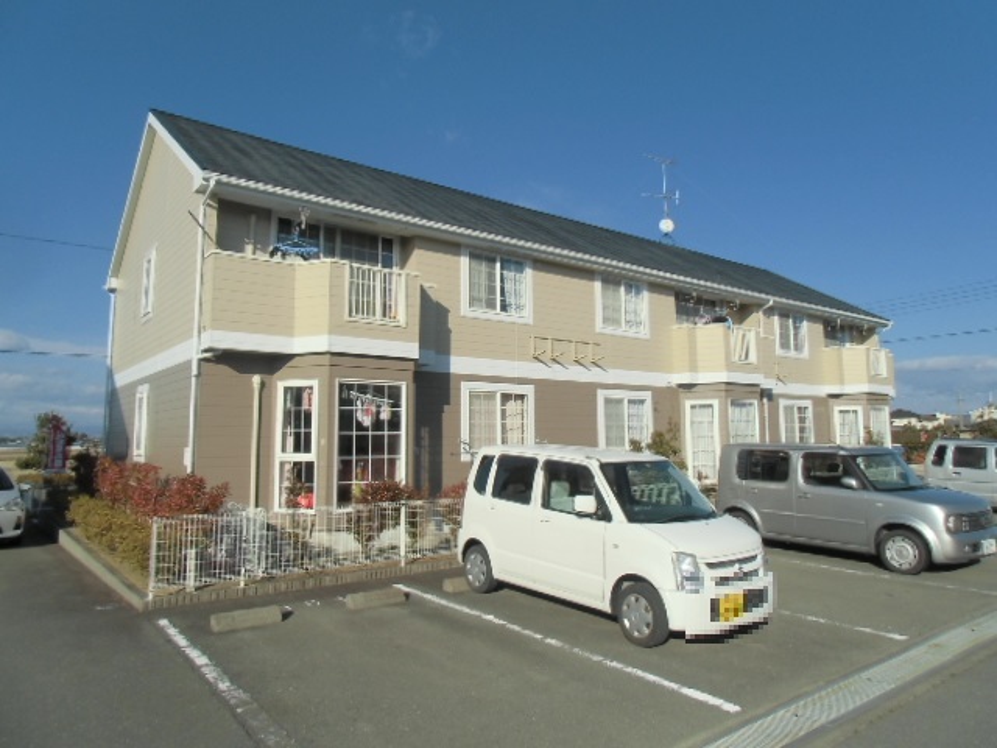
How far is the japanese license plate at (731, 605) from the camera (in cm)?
547.8
